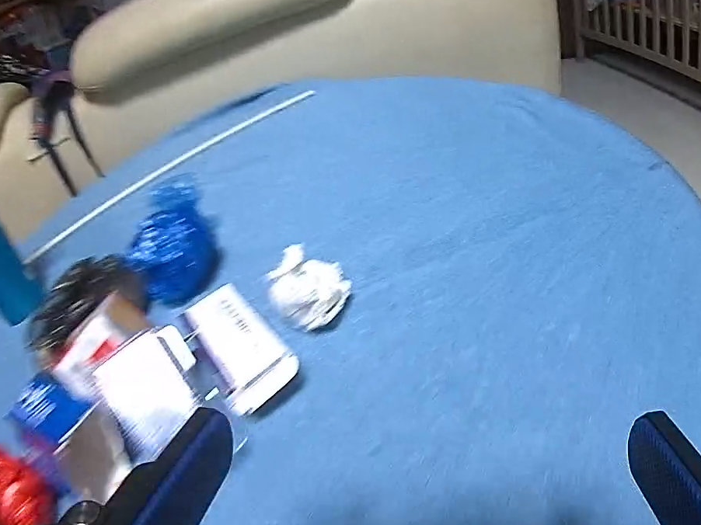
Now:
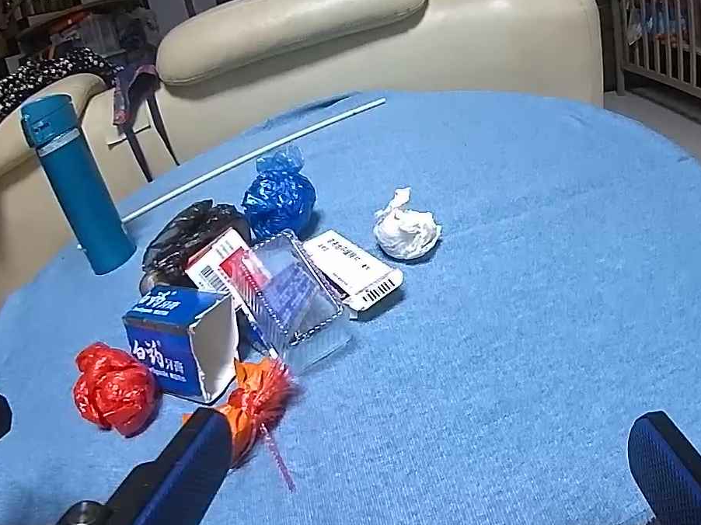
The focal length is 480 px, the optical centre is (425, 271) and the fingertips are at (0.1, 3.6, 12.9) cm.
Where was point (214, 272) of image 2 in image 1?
[85, 367]
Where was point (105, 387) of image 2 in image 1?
out of view
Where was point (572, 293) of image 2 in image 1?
[509, 383]
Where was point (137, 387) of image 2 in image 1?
[29, 500]
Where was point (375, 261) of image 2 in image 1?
[270, 335]
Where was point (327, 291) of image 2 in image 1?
[215, 379]
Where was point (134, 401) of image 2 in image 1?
[26, 517]
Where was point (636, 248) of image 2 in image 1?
[594, 309]
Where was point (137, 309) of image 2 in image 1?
[17, 409]
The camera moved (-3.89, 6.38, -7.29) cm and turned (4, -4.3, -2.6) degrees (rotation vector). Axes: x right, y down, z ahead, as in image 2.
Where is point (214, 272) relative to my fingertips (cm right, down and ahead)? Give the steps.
Match in image 1: (85, 367)
Lens distortion: too large to triangulate
Depth ≈ 30.9 cm
Right of the camera ≈ -14.6 cm
Down from the camera ≈ 0.0 cm
Offset = (right, down, depth) - fingertips = (-14.6, 0.0, 30.9) - (0.1, 3.6, 12.9) = (-14.7, -3.6, 18.0) cm
Would closing now pinch that exact spot? no
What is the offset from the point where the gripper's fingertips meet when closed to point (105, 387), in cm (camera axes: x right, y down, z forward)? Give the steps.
Match in image 1: out of view, so can't triangulate
Depth ≈ 26.0 cm
Right of the camera ≈ -21.3 cm
Down from the camera ≈ 7.6 cm
Offset = (right, down, depth) - fingertips = (-21.3, 7.6, 26.0) - (0.1, 3.6, 12.9) = (-21.4, 4.0, 13.1) cm
Would closing now pinch that exact spot? no
